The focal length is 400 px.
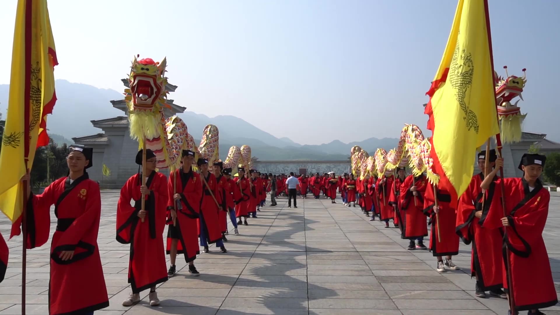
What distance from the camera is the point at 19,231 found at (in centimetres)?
343

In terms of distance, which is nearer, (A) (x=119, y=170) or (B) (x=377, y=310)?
(B) (x=377, y=310)

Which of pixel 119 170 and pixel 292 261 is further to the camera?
pixel 119 170

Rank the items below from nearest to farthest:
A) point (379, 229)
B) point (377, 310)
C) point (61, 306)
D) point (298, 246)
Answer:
point (61, 306) < point (377, 310) < point (298, 246) < point (379, 229)

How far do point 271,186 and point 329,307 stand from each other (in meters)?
19.3

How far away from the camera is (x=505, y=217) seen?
390cm

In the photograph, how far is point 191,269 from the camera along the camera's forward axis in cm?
609

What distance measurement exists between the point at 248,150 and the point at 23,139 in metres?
14.2

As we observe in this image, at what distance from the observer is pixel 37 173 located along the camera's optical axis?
27.8m

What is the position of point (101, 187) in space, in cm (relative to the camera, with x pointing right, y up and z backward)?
(-1530, -259, -3447)

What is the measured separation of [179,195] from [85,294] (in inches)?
99.3

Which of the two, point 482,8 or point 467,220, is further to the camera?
point 467,220

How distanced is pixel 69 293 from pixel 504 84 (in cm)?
546

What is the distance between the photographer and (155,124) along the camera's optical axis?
5461 mm

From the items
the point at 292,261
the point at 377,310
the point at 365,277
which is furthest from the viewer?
the point at 292,261

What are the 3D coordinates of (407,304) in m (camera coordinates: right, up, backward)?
(1.46, -1.69, -4.62)

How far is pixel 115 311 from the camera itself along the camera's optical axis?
444 centimetres

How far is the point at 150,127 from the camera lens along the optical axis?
5.34 meters

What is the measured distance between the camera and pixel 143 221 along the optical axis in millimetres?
4797

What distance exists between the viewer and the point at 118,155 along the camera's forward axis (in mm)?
35812

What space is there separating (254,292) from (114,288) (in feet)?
6.16

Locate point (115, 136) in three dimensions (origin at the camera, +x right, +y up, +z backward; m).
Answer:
(-14.96, 1.87, -36.50)

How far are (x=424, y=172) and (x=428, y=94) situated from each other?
13.0ft
